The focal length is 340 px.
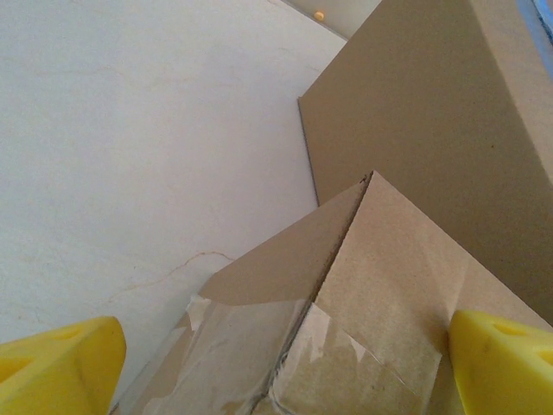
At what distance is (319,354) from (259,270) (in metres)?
0.062

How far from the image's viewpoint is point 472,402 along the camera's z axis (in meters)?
0.082

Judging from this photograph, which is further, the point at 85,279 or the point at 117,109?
the point at 117,109

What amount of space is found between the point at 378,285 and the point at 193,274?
0.146m

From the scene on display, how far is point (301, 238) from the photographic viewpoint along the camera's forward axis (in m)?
0.121

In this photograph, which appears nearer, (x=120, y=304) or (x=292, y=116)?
(x=120, y=304)

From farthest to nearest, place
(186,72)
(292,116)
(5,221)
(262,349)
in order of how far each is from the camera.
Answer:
1. (292,116)
2. (186,72)
3. (5,221)
4. (262,349)

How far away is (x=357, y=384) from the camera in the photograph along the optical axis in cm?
7.8

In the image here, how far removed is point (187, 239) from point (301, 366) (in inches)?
6.20

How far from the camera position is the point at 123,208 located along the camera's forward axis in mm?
207

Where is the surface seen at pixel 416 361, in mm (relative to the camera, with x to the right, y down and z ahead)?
(36, 40, 88)

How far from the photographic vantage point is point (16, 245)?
179 millimetres

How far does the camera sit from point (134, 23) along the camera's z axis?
257mm

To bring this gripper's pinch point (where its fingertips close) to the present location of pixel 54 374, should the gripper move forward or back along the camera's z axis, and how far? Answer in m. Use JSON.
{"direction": "back", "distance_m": 0.026}

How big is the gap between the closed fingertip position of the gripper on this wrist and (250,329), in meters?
0.012

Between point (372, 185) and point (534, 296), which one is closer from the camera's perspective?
point (372, 185)

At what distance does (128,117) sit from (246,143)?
0.085 m

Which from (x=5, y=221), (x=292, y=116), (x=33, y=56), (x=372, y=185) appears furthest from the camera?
(x=292, y=116)

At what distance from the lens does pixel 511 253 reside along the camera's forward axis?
15.3 cm

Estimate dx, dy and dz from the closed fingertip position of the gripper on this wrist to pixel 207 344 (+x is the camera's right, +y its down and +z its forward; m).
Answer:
(-0.027, 0.016, 0.031)

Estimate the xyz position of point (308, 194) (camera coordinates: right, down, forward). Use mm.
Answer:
(25, -10, 270)

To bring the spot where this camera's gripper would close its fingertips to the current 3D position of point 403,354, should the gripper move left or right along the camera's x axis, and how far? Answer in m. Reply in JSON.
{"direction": "right", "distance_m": 0.031}

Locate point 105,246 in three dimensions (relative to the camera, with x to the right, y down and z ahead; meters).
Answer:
(-0.099, 0.023, 0.196)

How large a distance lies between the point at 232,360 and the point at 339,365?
34 millimetres

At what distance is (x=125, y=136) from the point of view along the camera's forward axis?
8.75 inches

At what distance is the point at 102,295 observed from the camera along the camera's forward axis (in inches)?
7.40

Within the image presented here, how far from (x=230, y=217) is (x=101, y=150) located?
3.63 inches
